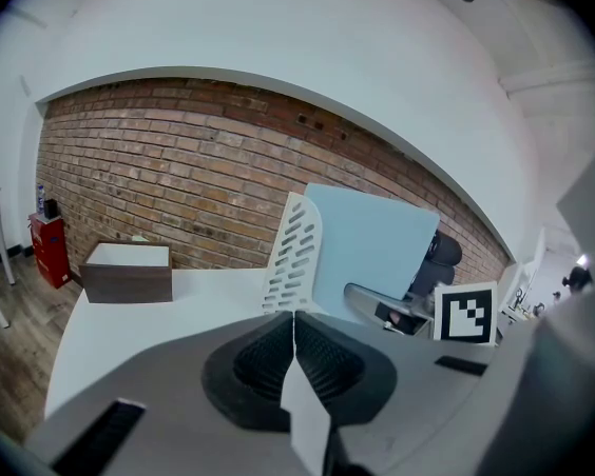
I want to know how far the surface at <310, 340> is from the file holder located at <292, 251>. 214 mm
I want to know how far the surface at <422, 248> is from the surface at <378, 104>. 609 mm
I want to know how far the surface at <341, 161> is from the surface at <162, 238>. 902 mm
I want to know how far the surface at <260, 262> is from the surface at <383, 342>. 698 mm
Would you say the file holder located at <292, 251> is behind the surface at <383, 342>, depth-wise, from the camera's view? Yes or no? yes
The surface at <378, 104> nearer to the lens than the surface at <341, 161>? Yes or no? yes
